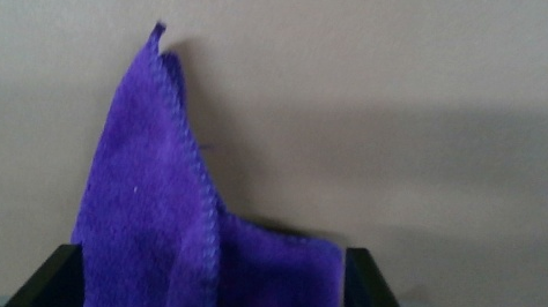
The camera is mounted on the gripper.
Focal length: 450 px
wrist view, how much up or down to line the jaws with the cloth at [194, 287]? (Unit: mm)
Down: 2 mm.
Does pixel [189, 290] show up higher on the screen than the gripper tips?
No.
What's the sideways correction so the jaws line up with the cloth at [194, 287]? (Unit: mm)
Left: 7 mm.
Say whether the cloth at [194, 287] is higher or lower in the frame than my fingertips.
Lower.
